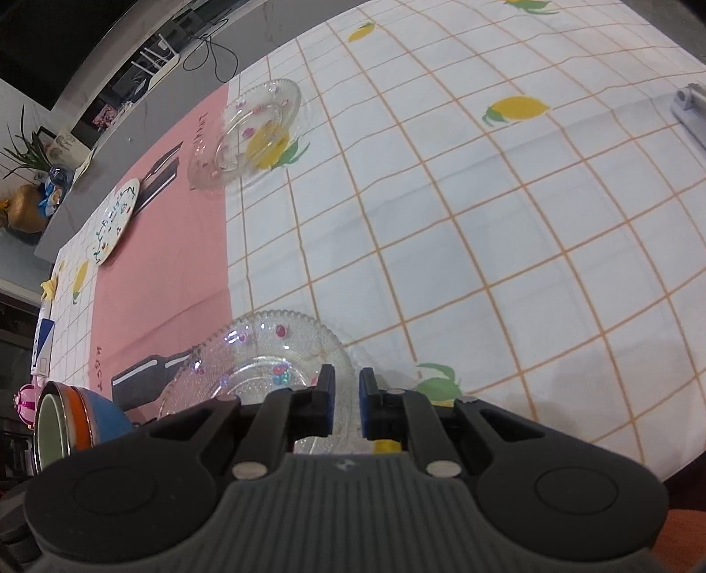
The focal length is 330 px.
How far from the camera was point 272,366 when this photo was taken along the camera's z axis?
0.186 metres

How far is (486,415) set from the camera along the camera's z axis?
0.079m

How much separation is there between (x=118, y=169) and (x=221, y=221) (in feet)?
5.340

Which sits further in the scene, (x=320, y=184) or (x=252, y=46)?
(x=252, y=46)

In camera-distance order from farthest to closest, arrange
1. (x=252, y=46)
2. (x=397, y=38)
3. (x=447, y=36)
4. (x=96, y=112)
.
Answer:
(x=96, y=112) > (x=252, y=46) > (x=397, y=38) > (x=447, y=36)

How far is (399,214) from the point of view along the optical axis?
19.9 centimetres

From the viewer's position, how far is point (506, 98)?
0.621 feet

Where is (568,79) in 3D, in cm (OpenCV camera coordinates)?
(17.0, -16.7, 17.0)

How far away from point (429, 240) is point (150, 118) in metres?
1.581

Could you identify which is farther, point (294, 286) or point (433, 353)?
point (294, 286)

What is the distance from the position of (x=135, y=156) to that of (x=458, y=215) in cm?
173.2

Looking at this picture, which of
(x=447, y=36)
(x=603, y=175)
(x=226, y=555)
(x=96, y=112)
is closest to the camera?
(x=226, y=555)

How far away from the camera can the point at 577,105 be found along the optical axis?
0.162m

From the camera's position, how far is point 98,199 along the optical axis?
1437mm

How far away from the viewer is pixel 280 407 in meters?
0.084

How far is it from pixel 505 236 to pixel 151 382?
30.7 centimetres

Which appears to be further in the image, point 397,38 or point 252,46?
point 252,46

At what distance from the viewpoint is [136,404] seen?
265 millimetres

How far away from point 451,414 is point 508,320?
3.45 inches

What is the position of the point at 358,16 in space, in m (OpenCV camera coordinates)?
(0.014, -0.366, 0.315)

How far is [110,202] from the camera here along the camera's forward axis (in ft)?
1.547

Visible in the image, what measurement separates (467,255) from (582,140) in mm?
119

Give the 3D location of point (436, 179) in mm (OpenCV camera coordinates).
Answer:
(56, -75, 195)
